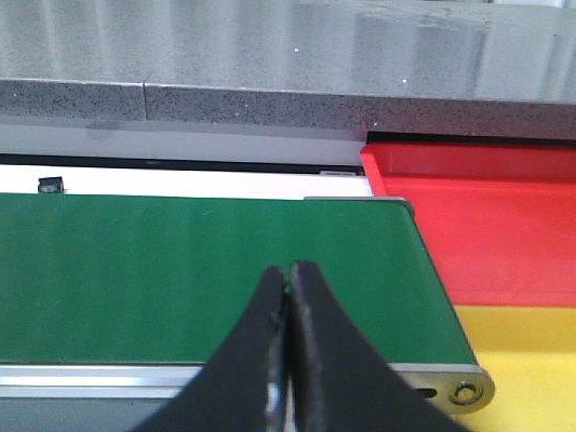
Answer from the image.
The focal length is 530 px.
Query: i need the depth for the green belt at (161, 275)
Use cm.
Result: 30.0 centimetres
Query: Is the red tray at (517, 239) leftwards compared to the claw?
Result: no
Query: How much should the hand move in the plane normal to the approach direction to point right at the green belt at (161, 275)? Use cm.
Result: left by 7.4 centimetres / down by 9.5 centimetres
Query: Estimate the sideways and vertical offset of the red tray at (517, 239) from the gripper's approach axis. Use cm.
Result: right by 19.6 centimetres / down by 15.8 centimetres
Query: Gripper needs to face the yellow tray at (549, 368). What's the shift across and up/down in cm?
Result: right by 16.0 centimetres / down by 16.9 centimetres
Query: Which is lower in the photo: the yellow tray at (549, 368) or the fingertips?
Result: the yellow tray at (549, 368)
